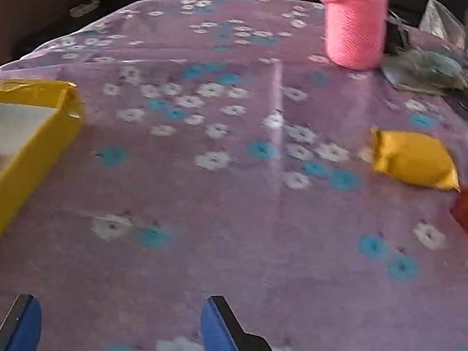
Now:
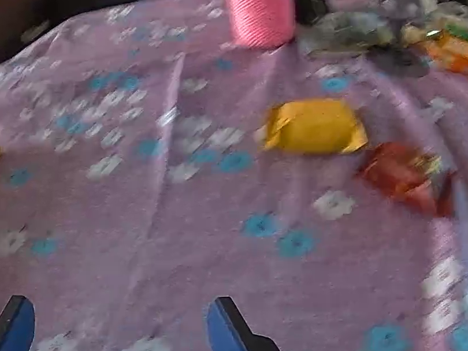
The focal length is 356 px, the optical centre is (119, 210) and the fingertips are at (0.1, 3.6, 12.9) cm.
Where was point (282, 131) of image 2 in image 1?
[390, 159]
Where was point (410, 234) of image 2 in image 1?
out of view
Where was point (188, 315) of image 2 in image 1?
[316, 328]
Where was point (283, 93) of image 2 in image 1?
[380, 120]
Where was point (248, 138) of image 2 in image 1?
[353, 158]
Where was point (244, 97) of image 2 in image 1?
[345, 116]
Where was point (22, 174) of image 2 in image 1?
[114, 153]
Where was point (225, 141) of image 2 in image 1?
[331, 157]
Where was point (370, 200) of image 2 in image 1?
[456, 237]
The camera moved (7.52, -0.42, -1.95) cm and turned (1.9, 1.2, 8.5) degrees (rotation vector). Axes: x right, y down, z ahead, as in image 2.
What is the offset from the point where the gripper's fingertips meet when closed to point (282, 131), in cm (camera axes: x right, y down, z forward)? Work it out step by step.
Match in image 1: (390, 159)
Lens distortion: too large to triangulate
Depth ~ 23.7 cm
Right of the camera ~ 12.0 cm
Down from the camera ~ -5.8 cm
From the fingertips = (right, down, depth) - fingertips = (12.0, -5.8, 23.7) - (0.1, 3.6, 12.9) = (11.9, -9.4, 10.8) cm
If I closed now, would that point be between the fingertips? no
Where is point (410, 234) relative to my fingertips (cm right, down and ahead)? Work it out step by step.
Match in image 1: out of view, so can't triangulate
Depth ~ 16.6 cm
Right of the camera ~ 18.1 cm
Down from the camera ~ 1.5 cm
From the fingertips = (right, down, depth) - fingertips = (18.1, 1.5, 16.6) - (0.1, 3.6, 12.9) = (18.0, -2.1, 3.7) cm
If I closed now, would that point be between the fingertips? no
